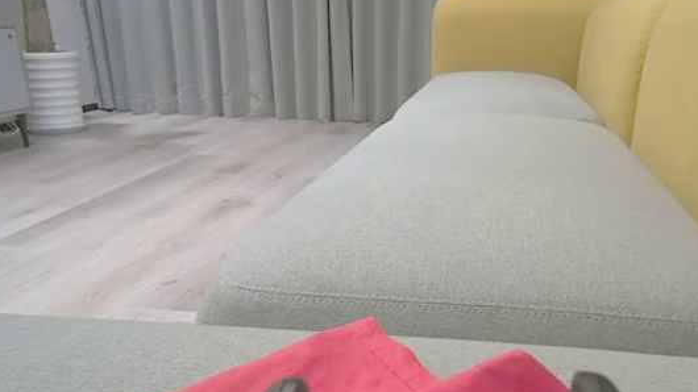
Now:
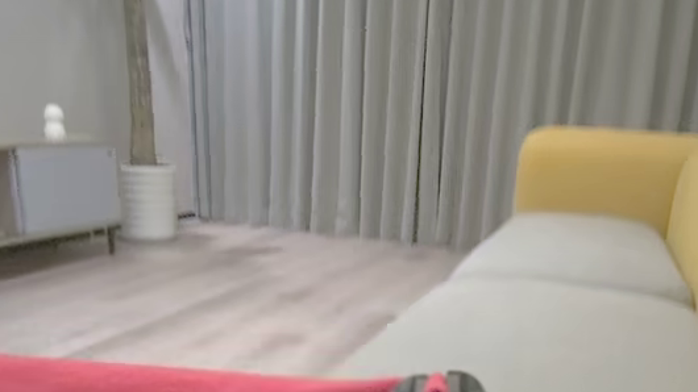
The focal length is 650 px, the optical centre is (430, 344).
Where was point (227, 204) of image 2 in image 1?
[131, 93]
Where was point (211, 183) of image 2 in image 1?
[111, 71]
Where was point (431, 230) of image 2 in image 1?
[348, 108]
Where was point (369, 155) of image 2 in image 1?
[278, 31]
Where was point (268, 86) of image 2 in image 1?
out of view
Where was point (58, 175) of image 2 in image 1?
out of view
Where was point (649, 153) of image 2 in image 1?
[557, 7]
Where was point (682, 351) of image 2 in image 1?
[603, 146]
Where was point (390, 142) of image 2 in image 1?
[298, 16]
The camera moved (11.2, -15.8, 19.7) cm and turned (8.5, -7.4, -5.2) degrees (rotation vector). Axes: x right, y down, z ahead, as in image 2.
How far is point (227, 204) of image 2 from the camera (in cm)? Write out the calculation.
Match in image 1: (131, 93)
Lens distortion: small
Without the rotation = (131, 93) rotated by (-8.5, 7.4, 5.2) degrees = (256, 187)
Parallax in x = 256 − 227 = 29 px
Pixels from centre = 256 − 430 = -174 px
Depth = (focal length × move right − pixels from centre × move ahead) ÷ parallax = (650 × 11.2 − (-174) × 19.7) ÷ 29 = (7280 − (-3427.8)) ÷ 29 = 10707.8 ÷ 29 = 369.2 cm
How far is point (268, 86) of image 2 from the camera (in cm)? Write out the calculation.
Match in image 1: out of view, so can't triangulate
Depth ≈ 349.9 cm
